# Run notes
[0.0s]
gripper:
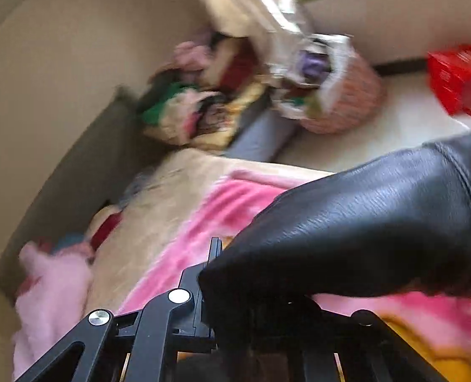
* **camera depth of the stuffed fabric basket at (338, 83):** 109 centimetres.
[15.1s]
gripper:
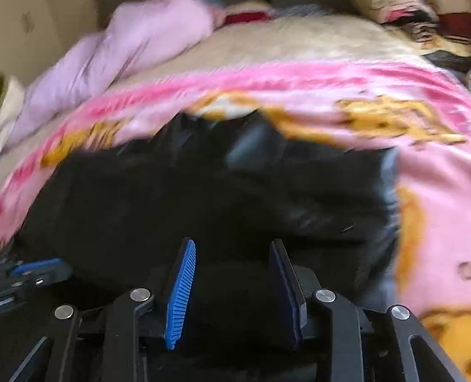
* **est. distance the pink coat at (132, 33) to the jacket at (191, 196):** 81 centimetres.
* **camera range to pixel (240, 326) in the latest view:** 16 centimetres.
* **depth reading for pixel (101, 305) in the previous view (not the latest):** 85 centimetres.
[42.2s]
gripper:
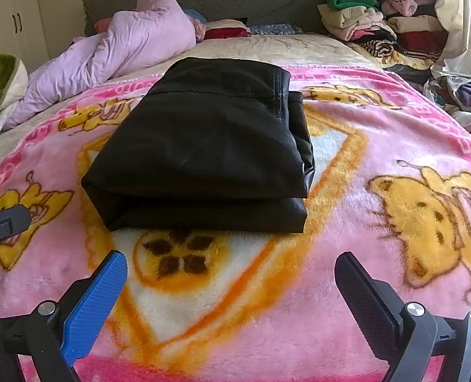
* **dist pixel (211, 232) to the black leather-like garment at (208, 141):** 9 centimetres.
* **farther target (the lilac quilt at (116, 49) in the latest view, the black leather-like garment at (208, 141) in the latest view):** The lilac quilt.
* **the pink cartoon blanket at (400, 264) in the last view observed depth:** 18 centimetres.
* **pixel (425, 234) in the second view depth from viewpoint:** 20 centimetres.
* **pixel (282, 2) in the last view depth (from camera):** 158 centimetres.
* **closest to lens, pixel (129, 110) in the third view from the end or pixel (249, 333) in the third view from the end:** Pixel (249, 333) in the third view from the end.
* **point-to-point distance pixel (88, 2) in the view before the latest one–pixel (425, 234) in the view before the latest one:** 285 centimetres.
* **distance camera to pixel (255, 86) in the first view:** 151 centimetres.
